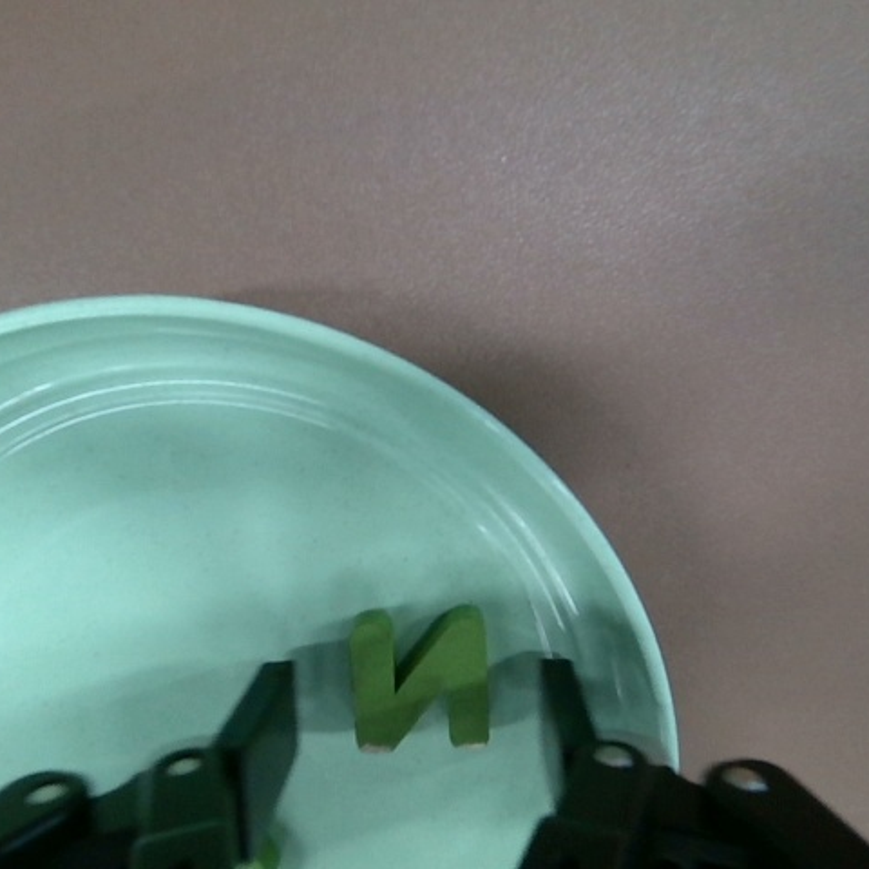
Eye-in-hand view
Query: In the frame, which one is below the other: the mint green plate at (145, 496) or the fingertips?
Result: the fingertips
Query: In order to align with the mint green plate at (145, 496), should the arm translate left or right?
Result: left
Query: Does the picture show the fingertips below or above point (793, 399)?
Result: below
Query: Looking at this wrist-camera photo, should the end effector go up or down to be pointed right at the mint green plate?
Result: up
